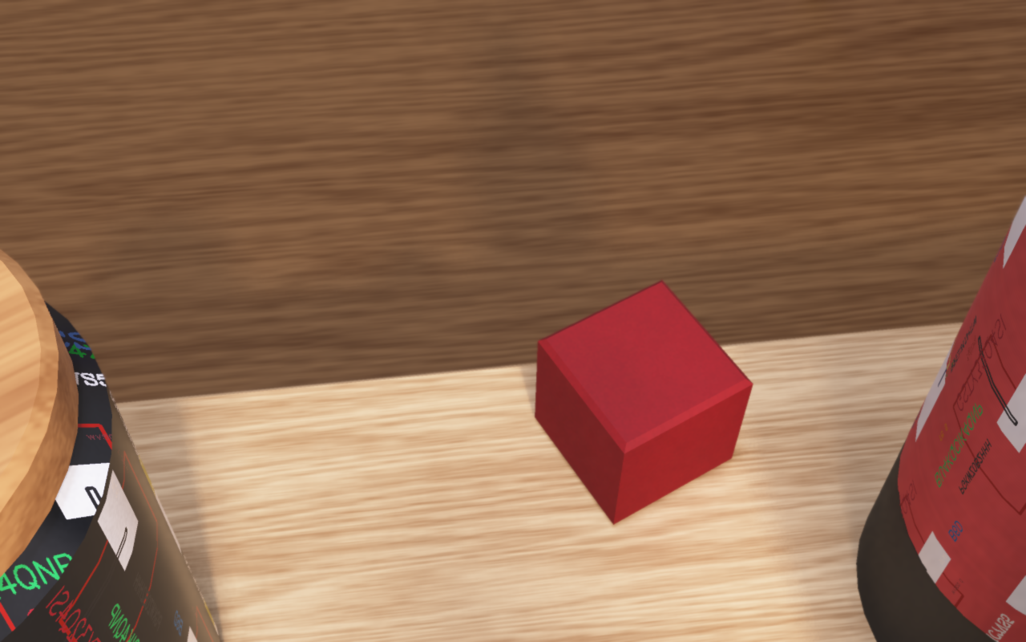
greater camera distance (pixel <59, 403>, the block at pixel <639, 400>): the block at pixel <639, 400>
greater camera distance (pixel <496, 347>, pixel <690, 407>): pixel <496, 347>
greater camera distance (pixel <171, 493>, pixel <605, 290>): pixel <605, 290>
greater camera distance (pixel <297, 345>, pixel <139, 486>): pixel <297, 345>
